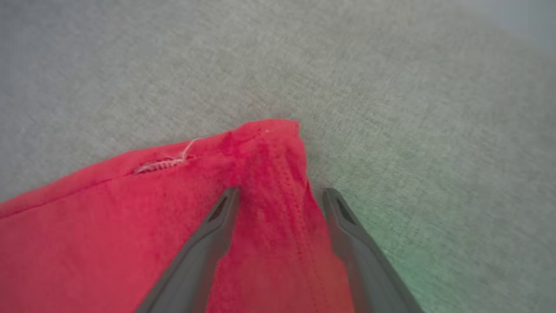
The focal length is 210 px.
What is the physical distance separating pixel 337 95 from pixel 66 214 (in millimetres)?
171

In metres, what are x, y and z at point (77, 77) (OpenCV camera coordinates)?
(-0.127, -0.049, 0.132)

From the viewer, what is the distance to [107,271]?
11.1 centimetres

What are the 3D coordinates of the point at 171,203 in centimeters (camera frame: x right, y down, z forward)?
(-5.5, 2.5, 11.3)

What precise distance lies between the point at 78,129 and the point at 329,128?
0.148 m

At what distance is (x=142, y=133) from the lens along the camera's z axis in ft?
0.405

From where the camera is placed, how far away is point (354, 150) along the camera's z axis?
0.401 ft

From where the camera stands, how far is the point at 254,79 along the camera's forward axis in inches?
5.16

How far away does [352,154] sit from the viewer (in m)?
0.122

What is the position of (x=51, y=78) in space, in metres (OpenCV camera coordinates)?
(-0.145, -0.050, 0.133)

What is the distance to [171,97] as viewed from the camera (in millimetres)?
128

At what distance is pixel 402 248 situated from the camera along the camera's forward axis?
0.112m

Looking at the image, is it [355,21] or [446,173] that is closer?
[446,173]

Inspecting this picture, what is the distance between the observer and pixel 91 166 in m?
0.121

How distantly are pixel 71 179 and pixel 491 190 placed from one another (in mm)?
237

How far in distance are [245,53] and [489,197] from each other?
16.6 cm

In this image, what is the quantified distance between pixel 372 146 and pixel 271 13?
0.110 m

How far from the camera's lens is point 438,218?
0.116m

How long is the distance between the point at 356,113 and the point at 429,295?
0.341 ft

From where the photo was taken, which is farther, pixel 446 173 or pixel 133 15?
pixel 133 15
